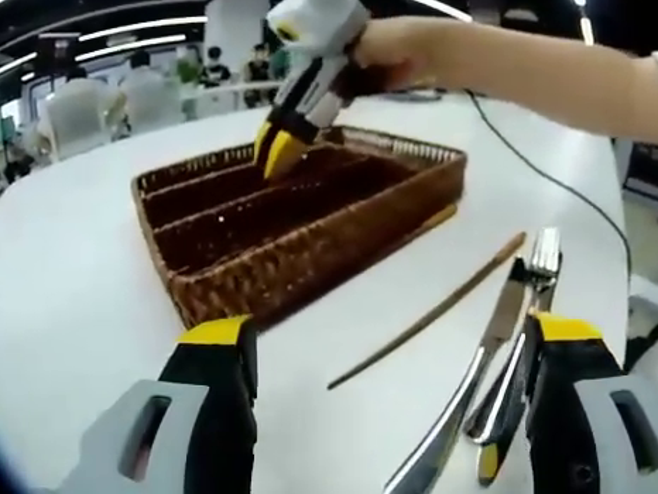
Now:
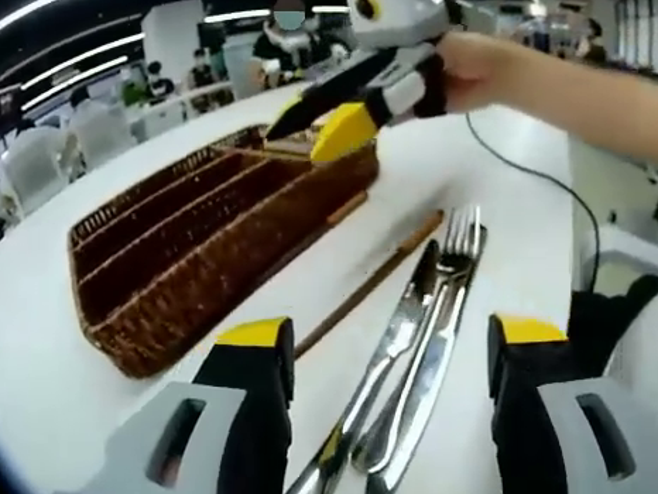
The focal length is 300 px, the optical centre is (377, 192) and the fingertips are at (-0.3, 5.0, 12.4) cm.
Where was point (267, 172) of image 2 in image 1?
[366, 169]
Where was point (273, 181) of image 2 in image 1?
[373, 178]
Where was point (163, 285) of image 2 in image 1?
[278, 249]
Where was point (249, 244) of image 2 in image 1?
[362, 230]
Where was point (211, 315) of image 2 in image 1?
[306, 291]
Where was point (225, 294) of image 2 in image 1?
[329, 271]
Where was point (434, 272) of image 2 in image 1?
[522, 283]
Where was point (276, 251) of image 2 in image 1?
[379, 243]
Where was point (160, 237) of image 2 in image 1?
[256, 206]
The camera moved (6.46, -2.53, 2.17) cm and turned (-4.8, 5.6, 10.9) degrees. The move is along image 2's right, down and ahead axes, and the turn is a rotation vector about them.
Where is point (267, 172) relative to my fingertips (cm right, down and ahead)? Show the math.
Match in image 1: (366, 169)
Lens distortion: too large to triangulate
Depth by eye ~ 30.7 cm
Right of the camera ~ -11.8 cm
Down from the camera ~ -2.1 cm
Offset = (right, down, depth) - fingertips = (-11.8, -2.1, 30.7) - (-0.3, 5.0, 12.4) = (-11.5, -7.1, 18.3) cm
If I closed now, would that point be between the fingertips? no
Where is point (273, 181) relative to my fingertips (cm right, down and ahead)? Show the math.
Match in image 1: (373, 178)
Lens distortion: too large to triangulate
Depth by eye ~ 31.4 cm
Right of the camera ~ -11.4 cm
Down from the camera ~ -1.3 cm
Offset = (right, down, depth) - fingertips = (-11.4, -1.3, 31.4) - (-0.3, 5.0, 12.4) = (-11.1, -6.3, 19.0) cm
If I closed now, would that point be between the fingertips? no
